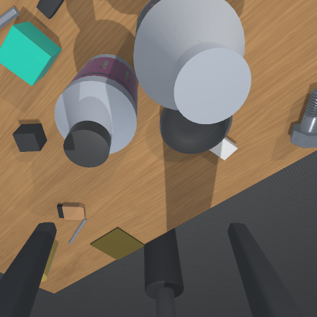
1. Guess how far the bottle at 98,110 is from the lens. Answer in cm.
15.7 cm
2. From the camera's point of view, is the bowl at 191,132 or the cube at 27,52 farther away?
the bowl
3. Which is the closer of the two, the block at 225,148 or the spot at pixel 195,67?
the spot at pixel 195,67
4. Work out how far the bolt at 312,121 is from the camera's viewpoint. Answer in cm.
27.7 cm
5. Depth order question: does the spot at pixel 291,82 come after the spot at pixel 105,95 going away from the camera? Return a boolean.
true
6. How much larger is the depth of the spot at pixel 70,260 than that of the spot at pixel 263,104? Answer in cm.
17.4 cm
